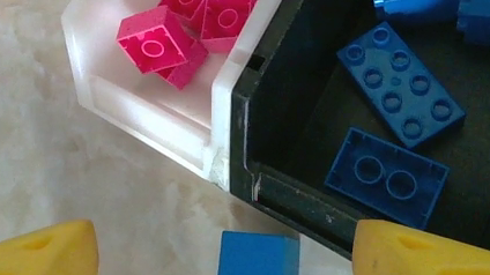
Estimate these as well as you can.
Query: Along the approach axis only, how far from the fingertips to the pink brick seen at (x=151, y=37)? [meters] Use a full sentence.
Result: Measured along the approach axis, the fingertips are short of the pink brick seen at (x=151, y=37) by 0.178 m.
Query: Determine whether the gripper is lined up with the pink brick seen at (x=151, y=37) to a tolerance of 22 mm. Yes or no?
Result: No
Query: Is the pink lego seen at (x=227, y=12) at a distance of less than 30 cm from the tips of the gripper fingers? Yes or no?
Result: Yes
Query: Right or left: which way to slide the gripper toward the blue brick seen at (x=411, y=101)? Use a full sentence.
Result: Relative to the gripper, the blue brick seen at (x=411, y=101) is on the right.
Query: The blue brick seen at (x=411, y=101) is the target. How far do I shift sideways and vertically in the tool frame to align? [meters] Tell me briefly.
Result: You'd move 0.092 m right and 0.037 m down.
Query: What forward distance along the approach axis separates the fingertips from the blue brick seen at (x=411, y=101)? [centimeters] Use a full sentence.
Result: The remaining forward travel before the fingers are even with the blue brick seen at (x=411, y=101) is 12.5 cm.
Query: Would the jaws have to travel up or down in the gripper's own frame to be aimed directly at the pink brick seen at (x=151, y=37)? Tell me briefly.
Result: Shift down.
